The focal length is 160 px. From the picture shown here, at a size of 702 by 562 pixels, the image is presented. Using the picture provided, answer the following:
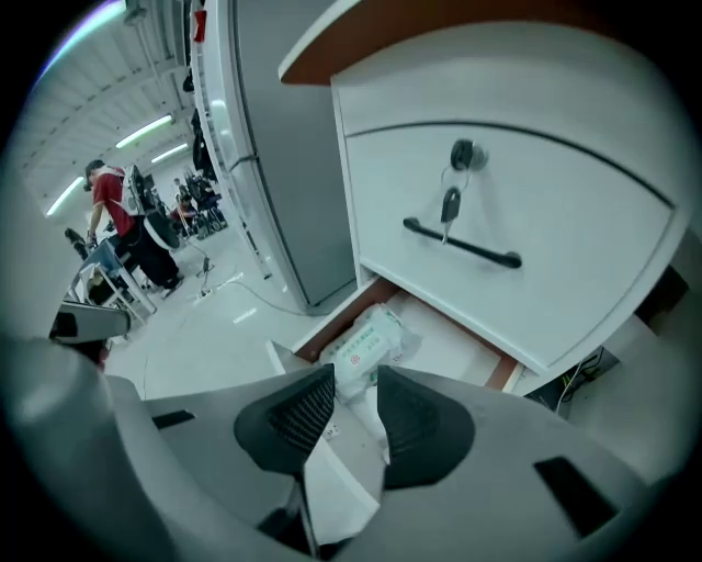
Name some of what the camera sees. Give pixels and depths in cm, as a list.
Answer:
- packet (370, 339): 34.2 cm
- drawer (325, 327): 32.2 cm

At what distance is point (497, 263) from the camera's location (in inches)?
5.60

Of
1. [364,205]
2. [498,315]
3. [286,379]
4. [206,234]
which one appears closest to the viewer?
[286,379]

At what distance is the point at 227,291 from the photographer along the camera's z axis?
111.6 centimetres

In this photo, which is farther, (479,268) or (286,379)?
(479,268)

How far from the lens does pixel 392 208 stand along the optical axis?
0.213 meters

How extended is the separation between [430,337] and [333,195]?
0.657 meters

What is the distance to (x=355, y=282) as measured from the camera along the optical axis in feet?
3.397

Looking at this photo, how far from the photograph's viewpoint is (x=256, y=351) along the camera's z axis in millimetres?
766

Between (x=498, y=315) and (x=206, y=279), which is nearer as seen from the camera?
(x=498, y=315)

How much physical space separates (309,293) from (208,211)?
2992 millimetres

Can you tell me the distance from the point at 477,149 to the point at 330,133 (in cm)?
66.0

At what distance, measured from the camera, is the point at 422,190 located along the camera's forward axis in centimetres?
16.6

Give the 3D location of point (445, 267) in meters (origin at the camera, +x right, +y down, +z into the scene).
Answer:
(0.119, -0.022, 0.198)

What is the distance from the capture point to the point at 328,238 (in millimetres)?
757

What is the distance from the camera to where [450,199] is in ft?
0.381

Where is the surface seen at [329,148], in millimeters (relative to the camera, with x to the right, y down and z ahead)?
(-98, -538, 545)

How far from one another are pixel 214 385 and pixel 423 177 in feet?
3.780
